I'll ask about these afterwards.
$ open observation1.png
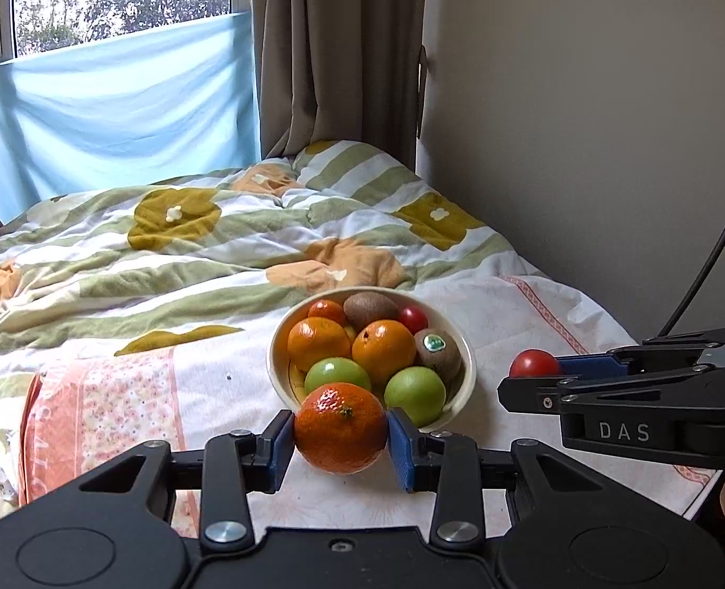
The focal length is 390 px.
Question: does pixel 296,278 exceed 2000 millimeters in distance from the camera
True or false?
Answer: false

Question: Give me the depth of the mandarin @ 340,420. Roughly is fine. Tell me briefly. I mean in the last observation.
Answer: 129 millimeters or so.

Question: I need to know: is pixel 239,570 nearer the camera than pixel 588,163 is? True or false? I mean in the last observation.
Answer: true

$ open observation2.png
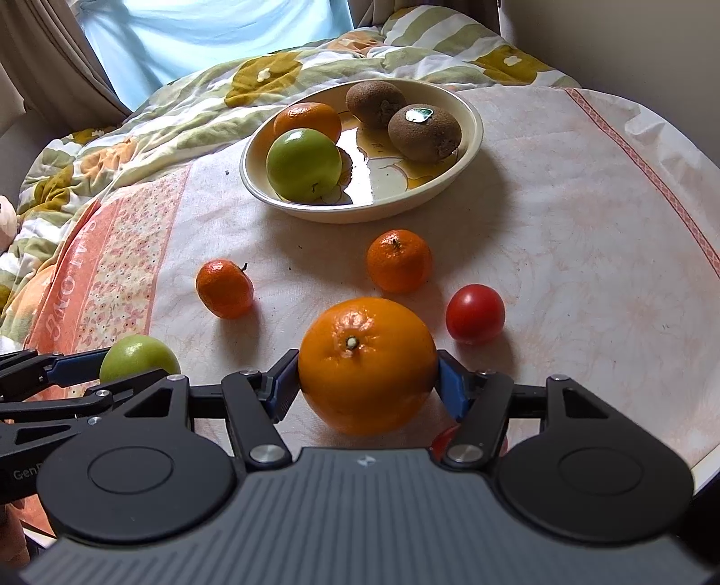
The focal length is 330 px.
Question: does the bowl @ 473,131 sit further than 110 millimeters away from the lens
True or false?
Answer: true

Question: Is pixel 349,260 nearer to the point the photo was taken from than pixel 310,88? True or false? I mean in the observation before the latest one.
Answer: true

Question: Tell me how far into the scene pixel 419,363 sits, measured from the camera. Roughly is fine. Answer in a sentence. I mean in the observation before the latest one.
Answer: That's 364 millimeters.

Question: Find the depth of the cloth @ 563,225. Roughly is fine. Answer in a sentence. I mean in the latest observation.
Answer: It's about 207 millimeters away.

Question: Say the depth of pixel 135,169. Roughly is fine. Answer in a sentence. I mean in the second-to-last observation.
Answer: I'd say 1281 millimeters.

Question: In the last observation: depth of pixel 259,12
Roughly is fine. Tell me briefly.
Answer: Roughly 1058 millimeters from the viewpoint.

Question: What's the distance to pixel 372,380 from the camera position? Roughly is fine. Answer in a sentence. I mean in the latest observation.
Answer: I'd estimate 108 millimeters.

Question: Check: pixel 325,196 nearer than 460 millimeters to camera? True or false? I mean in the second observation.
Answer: true

